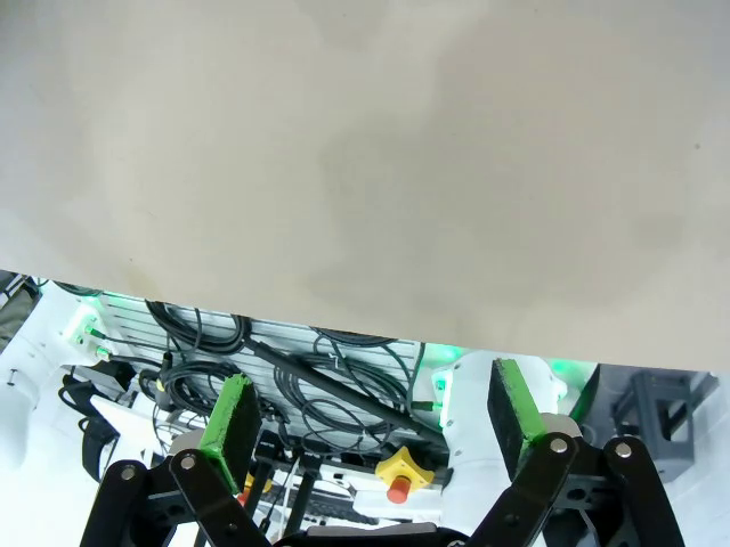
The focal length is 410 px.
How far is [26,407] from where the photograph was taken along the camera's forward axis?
0.53m

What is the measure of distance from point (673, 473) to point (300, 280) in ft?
6.28

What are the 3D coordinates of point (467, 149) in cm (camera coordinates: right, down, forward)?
(5.2, -6.9, 20.1)

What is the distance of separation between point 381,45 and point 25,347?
0.78 meters

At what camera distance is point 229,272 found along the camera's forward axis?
1.022 feet

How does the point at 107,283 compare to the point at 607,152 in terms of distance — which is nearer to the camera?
the point at 607,152

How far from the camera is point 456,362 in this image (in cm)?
51.9

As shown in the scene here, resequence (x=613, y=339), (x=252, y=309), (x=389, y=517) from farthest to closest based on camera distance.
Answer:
(x=389, y=517) > (x=252, y=309) > (x=613, y=339)

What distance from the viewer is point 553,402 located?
479 millimetres

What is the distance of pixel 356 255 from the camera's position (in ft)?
0.88

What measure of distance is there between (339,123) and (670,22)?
180 mm

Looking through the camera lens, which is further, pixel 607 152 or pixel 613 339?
pixel 613 339

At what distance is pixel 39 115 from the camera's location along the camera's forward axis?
242mm

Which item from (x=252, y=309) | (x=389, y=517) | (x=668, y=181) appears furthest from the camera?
(x=389, y=517)

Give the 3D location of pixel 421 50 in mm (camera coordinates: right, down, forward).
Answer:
(26, -110, 172)

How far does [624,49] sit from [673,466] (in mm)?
1851

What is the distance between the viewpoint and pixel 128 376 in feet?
2.74

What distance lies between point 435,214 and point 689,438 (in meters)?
1.89

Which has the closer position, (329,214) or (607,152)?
(607,152)

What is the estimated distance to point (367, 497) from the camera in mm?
779

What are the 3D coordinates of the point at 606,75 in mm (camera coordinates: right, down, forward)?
(113, -99, 154)

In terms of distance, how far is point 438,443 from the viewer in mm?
650

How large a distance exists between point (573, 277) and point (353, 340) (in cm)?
34.9
